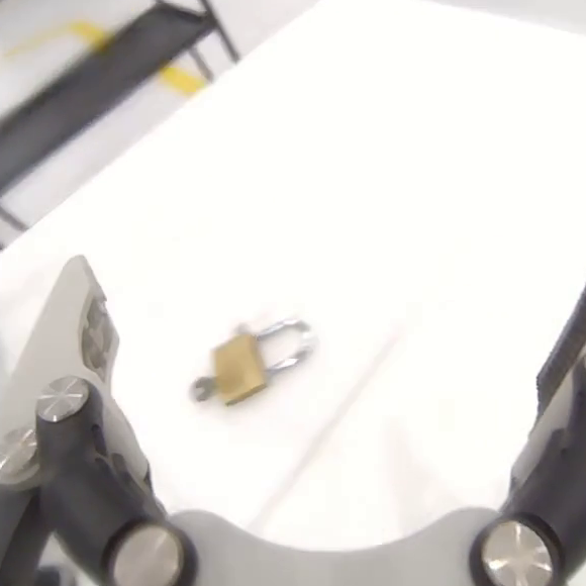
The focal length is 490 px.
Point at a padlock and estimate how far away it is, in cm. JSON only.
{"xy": [242, 374], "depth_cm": 35.2}
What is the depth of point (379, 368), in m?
0.326
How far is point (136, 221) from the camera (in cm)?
50.6
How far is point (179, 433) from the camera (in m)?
0.345
